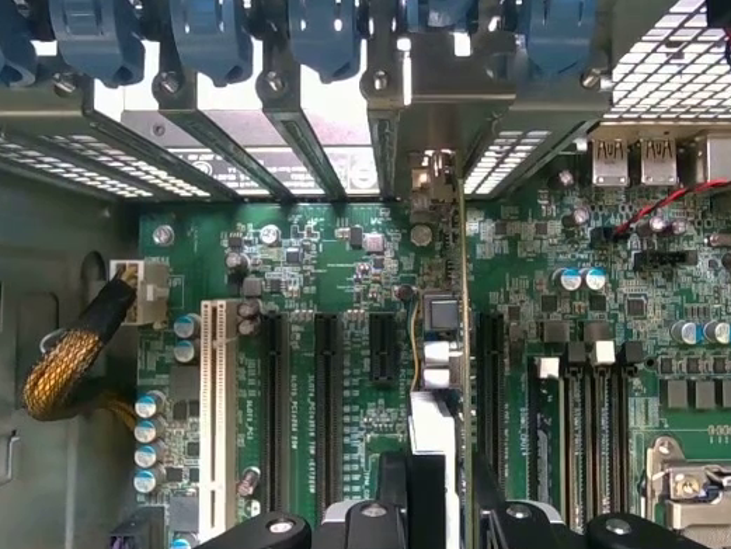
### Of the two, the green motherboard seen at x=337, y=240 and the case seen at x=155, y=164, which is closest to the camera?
The case is nearer.

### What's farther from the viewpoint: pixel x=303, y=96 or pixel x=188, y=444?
Pixel x=188, y=444 lies farther out.

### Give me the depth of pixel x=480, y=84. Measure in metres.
Looks like 0.104 m.

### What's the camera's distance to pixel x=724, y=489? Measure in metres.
Somewhere near 0.200 m.

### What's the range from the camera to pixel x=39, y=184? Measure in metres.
0.173 m or so.

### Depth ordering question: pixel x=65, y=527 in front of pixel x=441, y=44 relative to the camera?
no

